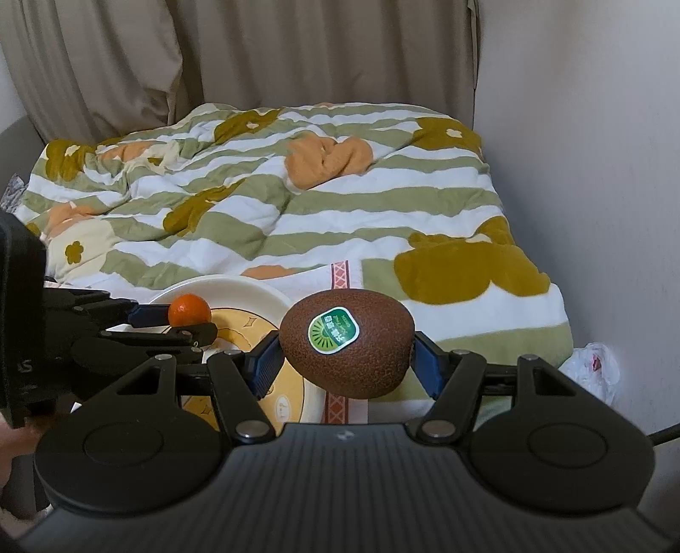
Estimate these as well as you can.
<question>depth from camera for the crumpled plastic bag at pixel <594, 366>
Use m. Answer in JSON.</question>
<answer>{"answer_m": 0.432}</answer>
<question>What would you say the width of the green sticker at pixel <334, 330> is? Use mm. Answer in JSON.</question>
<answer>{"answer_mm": 19}</answer>
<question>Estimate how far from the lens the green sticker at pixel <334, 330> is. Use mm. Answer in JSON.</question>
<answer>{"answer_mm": 115}</answer>
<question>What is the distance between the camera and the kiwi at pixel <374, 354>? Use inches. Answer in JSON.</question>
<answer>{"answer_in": 4.4}</answer>
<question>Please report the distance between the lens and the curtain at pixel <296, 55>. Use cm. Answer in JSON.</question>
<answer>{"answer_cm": 103.4}</answer>
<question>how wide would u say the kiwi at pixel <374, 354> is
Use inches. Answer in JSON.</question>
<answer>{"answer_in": 2.1}</answer>
